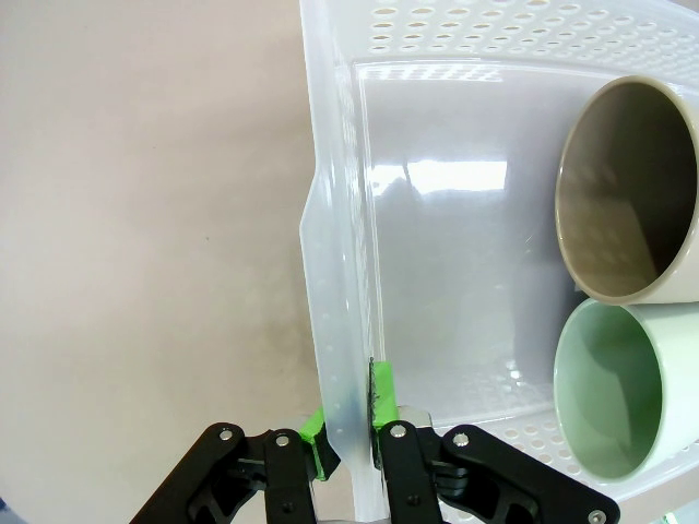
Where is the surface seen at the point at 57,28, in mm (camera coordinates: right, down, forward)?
(-168, -137, 152)

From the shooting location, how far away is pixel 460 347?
193 mm

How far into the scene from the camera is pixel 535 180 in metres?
0.170

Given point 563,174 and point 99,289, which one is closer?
point 563,174

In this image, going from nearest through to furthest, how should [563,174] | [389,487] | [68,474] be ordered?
[389,487] → [563,174] → [68,474]

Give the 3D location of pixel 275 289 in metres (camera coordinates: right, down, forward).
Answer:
(-0.036, 0.011, 0.190)

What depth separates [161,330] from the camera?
19.9cm

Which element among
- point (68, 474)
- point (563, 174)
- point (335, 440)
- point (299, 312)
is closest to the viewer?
point (335, 440)

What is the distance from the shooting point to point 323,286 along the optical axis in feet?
0.342

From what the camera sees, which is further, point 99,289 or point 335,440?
point 99,289

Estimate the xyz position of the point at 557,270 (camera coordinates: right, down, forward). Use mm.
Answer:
(105, 1, 181)

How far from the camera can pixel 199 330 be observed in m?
0.198

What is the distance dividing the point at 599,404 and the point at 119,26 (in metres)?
0.312

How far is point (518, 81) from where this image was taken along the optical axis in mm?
155

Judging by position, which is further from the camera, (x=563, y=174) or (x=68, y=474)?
(x=68, y=474)

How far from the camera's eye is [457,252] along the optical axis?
18.0cm

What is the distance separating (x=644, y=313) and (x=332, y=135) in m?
0.128

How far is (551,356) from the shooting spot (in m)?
0.194

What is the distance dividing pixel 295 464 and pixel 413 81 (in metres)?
0.152

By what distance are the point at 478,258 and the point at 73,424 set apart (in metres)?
0.293

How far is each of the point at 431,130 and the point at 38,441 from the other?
371mm

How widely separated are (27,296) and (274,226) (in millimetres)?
180

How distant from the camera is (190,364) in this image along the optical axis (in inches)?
8.02
